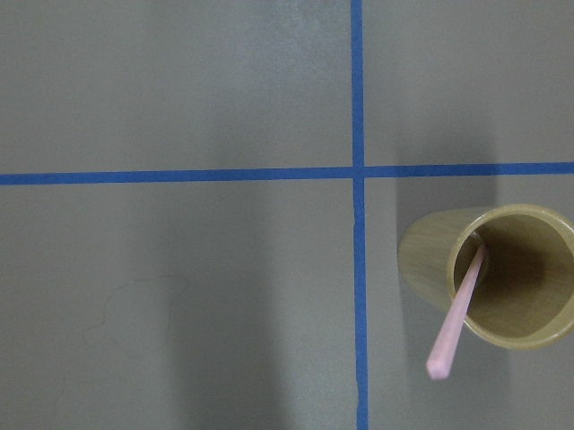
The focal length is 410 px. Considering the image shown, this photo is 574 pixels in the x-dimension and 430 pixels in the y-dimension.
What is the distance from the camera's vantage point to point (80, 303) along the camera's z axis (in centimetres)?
36.8

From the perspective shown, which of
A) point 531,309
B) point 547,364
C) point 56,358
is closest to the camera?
point 531,309

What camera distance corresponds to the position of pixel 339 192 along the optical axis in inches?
14.11

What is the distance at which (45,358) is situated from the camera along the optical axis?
14.49 inches

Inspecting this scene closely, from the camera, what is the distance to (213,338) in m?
0.361

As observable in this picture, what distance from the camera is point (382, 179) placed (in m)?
0.357

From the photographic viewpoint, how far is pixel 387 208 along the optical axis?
1.168ft

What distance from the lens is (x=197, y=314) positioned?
36.2 cm

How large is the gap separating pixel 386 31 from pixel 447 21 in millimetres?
53

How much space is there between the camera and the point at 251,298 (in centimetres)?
36.0

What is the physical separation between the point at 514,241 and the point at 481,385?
0.446 feet

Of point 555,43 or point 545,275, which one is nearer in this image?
point 545,275

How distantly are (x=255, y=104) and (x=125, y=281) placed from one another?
0.194 meters

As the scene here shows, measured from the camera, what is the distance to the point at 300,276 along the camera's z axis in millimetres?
358

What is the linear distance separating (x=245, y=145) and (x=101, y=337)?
8.33 inches

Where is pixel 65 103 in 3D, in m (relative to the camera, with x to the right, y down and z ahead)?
(-0.200, -0.100, 0.373)

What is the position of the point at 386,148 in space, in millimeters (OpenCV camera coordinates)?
(84, -56, 357)

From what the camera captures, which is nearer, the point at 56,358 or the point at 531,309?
the point at 531,309

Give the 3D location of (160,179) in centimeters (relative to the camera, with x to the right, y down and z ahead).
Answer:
(-11.2, -3.0, 36.7)

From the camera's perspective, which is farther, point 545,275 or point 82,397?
point 82,397

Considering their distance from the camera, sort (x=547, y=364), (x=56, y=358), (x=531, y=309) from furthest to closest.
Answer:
(x=56, y=358) > (x=547, y=364) > (x=531, y=309)

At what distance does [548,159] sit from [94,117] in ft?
1.300

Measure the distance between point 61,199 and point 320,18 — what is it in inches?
11.05
